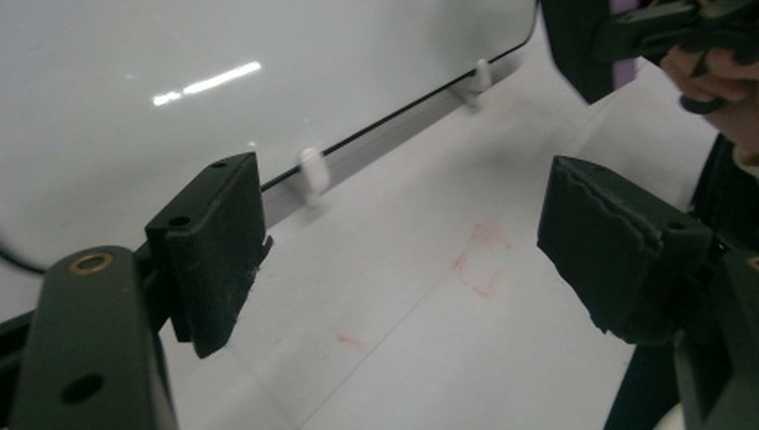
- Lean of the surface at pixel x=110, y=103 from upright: 40°
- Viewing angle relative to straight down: 38°
